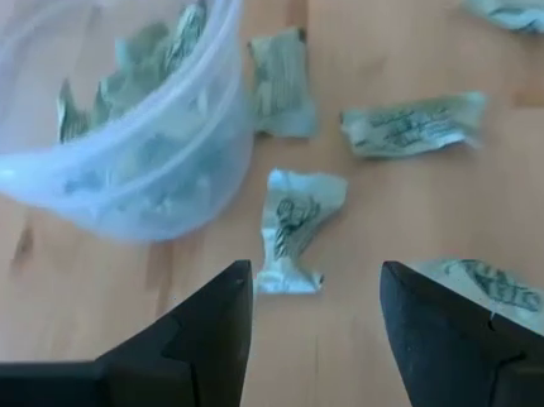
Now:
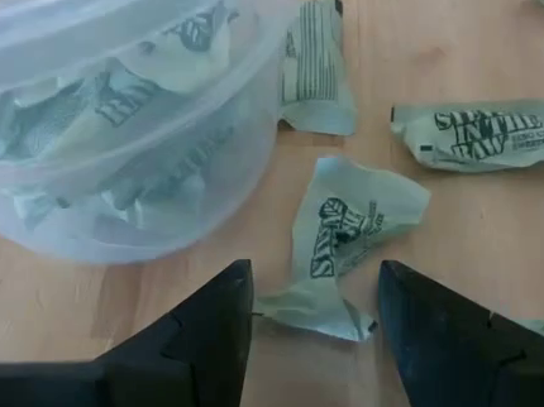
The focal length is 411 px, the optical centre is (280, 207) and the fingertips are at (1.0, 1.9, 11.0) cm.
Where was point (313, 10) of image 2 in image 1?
[281, 43]
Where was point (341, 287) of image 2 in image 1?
[297, 261]
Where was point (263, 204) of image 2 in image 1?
[249, 192]
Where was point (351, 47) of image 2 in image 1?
[314, 65]
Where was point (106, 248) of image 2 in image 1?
[149, 231]
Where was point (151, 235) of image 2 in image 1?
[177, 219]
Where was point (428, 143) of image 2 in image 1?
[363, 139]
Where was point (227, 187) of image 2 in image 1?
[224, 183]
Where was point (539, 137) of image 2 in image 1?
[445, 126]
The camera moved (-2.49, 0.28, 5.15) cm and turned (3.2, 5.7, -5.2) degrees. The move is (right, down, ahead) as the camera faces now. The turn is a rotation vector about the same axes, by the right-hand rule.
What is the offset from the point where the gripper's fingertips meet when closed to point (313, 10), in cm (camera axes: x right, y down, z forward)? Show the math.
Same point in image 1: (281, 43)
Lens distortion: small
Without the rotation = (281, 43) rotated by (-3.2, -5.7, 5.2) degrees = (254, 68)
Parallax in x = 254 - 313 = -59 px
Pixels from centre = 254 - 280 = -26 px
Depth = (focal length * move right - pixels from centre * move ahead) / parallax = (411 * (-2.49) - (-26) * 5.15) / (-59) = (-1023.39 - (-133.9)) / (-59) = -889.49 / (-59) = 15.1 cm
Right of the camera = (x - centre x) * depth / focal length = (313 - 280) * 15.1 / 411 = 1.2 cm
Down from the camera = (y - centre y) * depth / focal length = (10 - 207) * 15.1 / 411 = -7.2 cm
Offset = (right, down, depth) - fingertips = (1.2, -7.2, 15.1) - (1.0, 1.9, 11.0) = (0.2, -9.1, 4.1) cm
If I closed now, would that point be between the fingertips? no
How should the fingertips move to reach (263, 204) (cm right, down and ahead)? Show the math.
Same point in image 1: (249, 192)
Lens distortion: small
Without the rotation = (249, 192) rotated by (-3.2, -5.7, 5.2) degrees = (208, 210)
Parallax in x = 208 - 263 = -55 px
Pixels from centre = 208 - 280 = -72 px
Depth = (focal length * move right - pixels from centre * move ahead) / parallax = (411 * (-2.49) - (-72) * 5.15) / (-55) = (-1023.39 - (-370.8)) / (-55) = -652.59 / (-55) = 11.9 cm
Right of the camera = (x - centre x) * depth / focal length = (263 - 280) * 11.9 / 411 = -0.5 cm
Down from the camera = (y - centre y) * depth / focal length = (204 - 207) * 11.9 / 411 = -0.1 cm
Offset = (right, down, depth) - fingertips = (-0.5, -0.1, 11.9) - (1.0, 1.9, 11.0) = (-1.5, -2.0, 0.9) cm
If I closed now, would that point be between the fingertips? maybe
